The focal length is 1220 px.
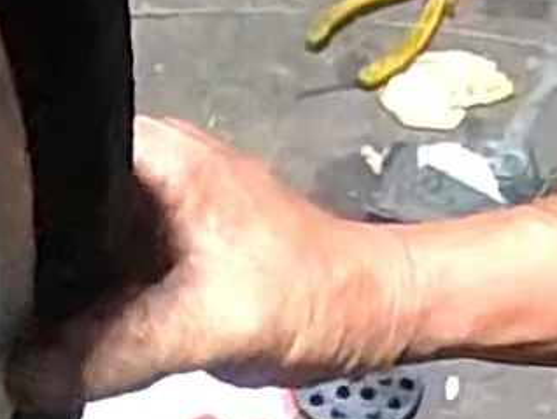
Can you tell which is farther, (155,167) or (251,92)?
(251,92)

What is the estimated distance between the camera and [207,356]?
0.988 ft

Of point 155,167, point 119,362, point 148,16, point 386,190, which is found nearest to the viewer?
point 119,362

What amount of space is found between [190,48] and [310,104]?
0.293 ft

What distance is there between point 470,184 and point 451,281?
429 mm

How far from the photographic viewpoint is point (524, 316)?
1.185ft

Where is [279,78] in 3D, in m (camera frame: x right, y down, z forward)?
(0.000, -0.087, 0.823)

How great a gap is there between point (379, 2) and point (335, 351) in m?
0.536

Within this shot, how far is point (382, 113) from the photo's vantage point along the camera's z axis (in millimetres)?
794

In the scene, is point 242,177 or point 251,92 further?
point 251,92

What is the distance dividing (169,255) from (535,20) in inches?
23.17

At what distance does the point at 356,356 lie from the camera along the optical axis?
0.340 meters

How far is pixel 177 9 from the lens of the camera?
86.4cm

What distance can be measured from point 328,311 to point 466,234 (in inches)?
2.46

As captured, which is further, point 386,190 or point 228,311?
point 386,190

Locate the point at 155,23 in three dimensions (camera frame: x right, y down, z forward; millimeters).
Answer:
(-85, -127, 842)

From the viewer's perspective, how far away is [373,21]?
2.725ft

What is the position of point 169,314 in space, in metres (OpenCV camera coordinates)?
(-0.027, 0.026, 0.298)

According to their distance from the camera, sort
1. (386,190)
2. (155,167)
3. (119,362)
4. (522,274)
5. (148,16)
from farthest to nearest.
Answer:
(148,16) → (386,190) → (522,274) → (155,167) → (119,362)

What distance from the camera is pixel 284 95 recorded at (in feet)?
2.667

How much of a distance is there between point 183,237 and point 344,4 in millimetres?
533

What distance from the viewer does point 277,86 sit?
2.686ft

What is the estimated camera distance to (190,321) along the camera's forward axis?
0.299 metres
